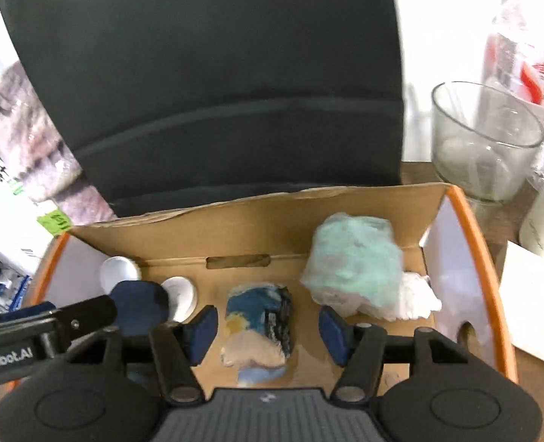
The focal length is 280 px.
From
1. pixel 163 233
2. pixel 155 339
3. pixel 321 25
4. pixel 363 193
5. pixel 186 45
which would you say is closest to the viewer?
pixel 155 339

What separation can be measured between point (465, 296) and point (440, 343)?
83 mm

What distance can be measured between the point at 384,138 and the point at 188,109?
0.12 m

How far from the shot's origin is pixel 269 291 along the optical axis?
7.47 inches

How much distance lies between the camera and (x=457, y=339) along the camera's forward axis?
0.13 meters

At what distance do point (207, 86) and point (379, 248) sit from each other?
0.13 meters

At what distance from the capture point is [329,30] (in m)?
0.10

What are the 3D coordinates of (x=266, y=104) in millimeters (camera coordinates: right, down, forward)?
(-3, -64, 146)

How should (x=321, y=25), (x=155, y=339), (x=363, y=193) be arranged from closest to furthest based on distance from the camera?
(x=155, y=339) < (x=321, y=25) < (x=363, y=193)

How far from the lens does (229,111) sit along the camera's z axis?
0.15m

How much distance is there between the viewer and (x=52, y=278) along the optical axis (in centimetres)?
19.0

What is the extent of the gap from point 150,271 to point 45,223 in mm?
257

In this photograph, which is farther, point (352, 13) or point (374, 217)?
point (374, 217)

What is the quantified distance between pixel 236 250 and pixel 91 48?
18.7 cm

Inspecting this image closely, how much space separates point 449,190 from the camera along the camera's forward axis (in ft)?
0.49

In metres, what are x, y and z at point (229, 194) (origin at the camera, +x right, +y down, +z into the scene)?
(-0.031, -0.020, 0.206)

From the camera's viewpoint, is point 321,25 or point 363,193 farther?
point 363,193

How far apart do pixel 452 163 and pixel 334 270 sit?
0.11m

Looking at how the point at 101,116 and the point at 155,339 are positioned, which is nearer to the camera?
the point at 155,339

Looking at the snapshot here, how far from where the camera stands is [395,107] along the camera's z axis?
0.13 meters

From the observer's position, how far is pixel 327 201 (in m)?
0.17

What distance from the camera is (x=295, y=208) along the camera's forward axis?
177 mm

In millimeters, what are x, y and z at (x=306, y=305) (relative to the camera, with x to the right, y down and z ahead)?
(25, 60, 194)
